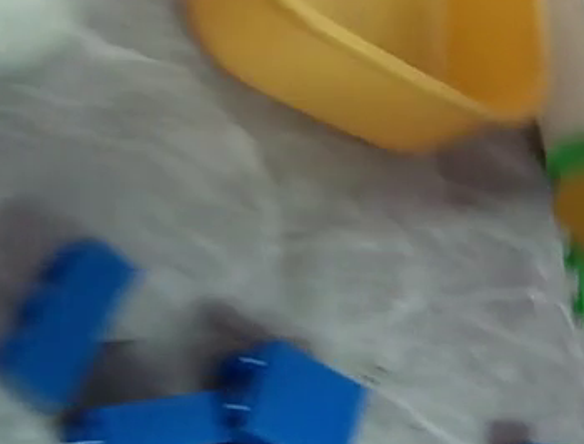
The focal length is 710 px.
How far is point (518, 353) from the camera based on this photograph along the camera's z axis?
12.63 inches

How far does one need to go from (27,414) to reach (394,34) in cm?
24.7

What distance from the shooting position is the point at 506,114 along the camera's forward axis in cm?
26.4

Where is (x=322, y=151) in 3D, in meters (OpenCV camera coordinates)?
(0.013, -0.030, 0.295)

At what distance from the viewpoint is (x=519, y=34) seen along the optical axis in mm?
311

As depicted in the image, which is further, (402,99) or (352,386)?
(402,99)

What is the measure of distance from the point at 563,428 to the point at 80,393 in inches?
9.29

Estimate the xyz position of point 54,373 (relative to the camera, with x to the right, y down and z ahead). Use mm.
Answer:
(-65, 40, 176)

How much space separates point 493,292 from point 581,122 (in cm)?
10.7

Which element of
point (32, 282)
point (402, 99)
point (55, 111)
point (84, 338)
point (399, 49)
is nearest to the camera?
point (84, 338)

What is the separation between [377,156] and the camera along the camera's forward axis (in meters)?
0.311

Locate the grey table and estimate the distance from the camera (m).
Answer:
[409,301], 0.295 m

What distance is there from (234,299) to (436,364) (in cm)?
9.7

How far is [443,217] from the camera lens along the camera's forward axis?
0.321 m

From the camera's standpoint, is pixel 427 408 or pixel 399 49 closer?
pixel 427 408

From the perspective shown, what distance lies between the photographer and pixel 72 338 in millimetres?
183

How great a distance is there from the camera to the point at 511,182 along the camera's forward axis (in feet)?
1.180

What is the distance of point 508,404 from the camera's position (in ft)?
1.005
